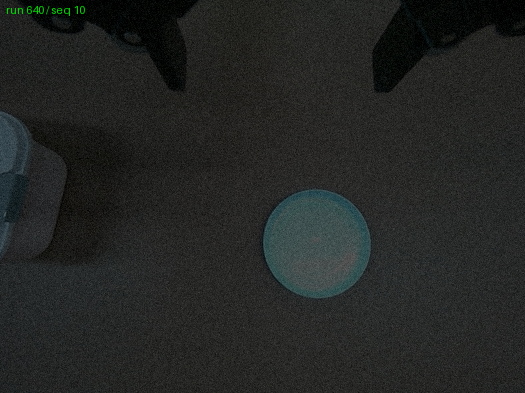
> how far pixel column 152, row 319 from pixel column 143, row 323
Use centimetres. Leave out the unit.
1.6
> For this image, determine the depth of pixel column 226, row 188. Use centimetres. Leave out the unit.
57.9
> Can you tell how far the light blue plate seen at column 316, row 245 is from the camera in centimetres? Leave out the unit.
55.9
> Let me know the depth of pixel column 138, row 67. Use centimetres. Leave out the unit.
61.4
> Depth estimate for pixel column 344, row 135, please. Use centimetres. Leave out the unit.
59.7
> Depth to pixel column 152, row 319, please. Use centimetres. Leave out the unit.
54.1
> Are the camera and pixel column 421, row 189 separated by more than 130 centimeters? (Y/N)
N
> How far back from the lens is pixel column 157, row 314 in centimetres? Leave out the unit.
54.3
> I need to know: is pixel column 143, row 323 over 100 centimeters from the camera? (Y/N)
N
